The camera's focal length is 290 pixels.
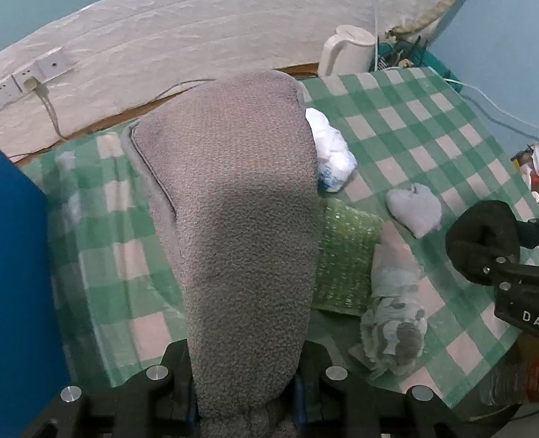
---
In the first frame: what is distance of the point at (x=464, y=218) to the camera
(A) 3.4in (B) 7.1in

(B) 7.1in

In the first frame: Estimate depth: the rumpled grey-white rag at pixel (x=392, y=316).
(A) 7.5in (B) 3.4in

(A) 7.5in

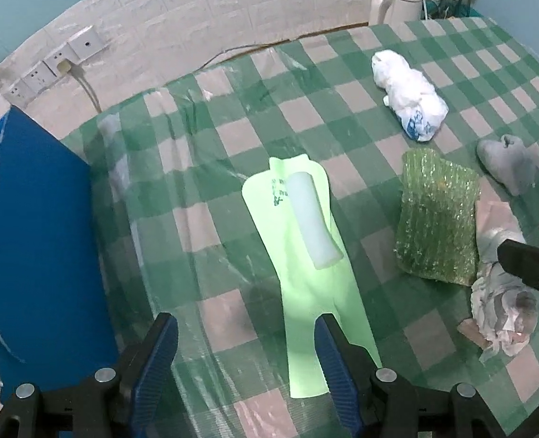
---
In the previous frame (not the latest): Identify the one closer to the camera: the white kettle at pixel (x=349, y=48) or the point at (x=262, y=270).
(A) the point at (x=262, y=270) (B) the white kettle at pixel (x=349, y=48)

(A) the point at (x=262, y=270)

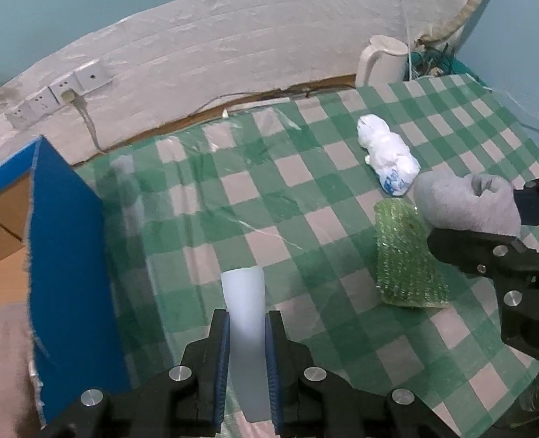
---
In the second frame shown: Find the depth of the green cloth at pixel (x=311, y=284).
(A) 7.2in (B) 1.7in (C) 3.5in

(A) 7.2in

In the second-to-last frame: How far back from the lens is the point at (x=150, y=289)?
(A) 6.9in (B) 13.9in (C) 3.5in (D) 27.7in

(A) 6.9in

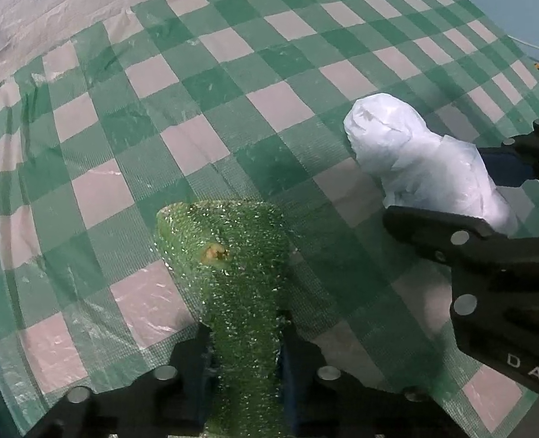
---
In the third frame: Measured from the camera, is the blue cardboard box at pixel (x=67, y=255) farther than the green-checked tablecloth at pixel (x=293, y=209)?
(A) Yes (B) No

(B) No

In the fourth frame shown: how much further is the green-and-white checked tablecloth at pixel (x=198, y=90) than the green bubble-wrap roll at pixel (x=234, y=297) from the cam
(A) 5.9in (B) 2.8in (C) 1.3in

(B) 2.8in

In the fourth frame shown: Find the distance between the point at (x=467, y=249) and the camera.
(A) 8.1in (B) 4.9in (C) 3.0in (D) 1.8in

(C) 3.0in

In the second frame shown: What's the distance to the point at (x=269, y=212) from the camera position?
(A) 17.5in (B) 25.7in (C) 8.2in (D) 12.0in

(C) 8.2in

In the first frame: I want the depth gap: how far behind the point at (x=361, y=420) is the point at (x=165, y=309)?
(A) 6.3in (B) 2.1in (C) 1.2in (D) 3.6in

(A) 6.3in

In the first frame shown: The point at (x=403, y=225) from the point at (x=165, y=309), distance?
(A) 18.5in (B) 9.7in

(B) 9.7in

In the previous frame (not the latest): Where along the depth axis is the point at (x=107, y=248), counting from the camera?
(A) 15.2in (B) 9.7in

(B) 9.7in

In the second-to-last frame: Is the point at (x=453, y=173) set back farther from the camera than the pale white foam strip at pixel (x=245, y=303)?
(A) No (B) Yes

(B) Yes

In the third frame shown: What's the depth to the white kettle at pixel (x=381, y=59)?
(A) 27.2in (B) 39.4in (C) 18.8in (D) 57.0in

(A) 27.2in

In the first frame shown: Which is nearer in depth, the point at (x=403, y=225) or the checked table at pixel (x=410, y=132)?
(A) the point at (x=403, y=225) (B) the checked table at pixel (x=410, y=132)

(A) the point at (x=403, y=225)

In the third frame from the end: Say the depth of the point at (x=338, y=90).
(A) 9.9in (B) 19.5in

(A) 9.9in

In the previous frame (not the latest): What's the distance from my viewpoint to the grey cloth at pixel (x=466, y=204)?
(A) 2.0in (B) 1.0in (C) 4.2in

(C) 4.2in

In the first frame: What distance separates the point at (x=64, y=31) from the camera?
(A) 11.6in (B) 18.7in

(B) 18.7in

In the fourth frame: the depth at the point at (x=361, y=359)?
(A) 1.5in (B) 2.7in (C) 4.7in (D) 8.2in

(C) 4.7in

